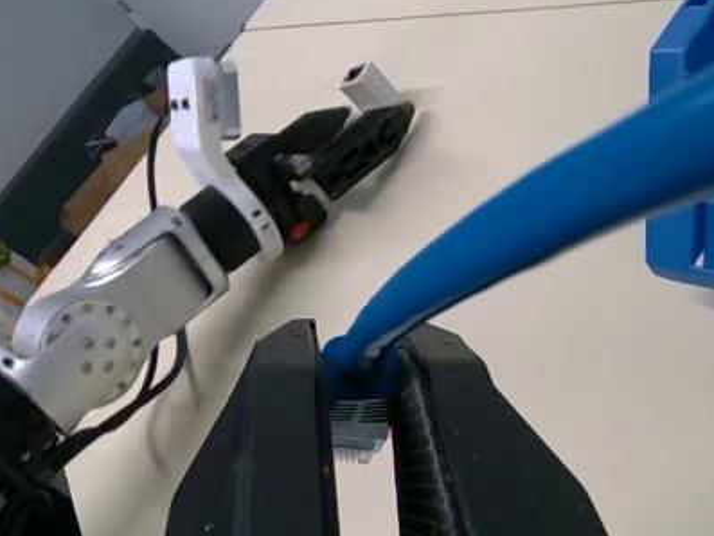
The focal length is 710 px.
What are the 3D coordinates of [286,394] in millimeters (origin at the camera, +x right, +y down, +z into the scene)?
(-7, 13, 74)

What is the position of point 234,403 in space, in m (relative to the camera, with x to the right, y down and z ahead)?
(-0.013, 0.014, 0.074)

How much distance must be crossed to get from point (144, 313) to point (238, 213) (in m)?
0.071

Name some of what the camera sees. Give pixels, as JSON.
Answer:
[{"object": "cable", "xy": [572, 187]}]

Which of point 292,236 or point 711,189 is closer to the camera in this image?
point 711,189

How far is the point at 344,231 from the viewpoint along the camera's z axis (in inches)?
15.65

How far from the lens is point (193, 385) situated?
41.1cm

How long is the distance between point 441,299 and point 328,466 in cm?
1.9

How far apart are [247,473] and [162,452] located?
13.89 inches

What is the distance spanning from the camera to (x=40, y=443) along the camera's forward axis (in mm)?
320

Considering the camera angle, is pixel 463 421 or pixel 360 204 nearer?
pixel 463 421

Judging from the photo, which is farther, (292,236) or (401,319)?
(292,236)

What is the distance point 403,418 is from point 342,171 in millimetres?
316

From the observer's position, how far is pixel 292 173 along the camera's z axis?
1.244 feet

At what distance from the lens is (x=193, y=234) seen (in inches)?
14.02

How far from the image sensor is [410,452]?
0.077 m

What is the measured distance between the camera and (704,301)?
0.794ft

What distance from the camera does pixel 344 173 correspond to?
0.390 metres
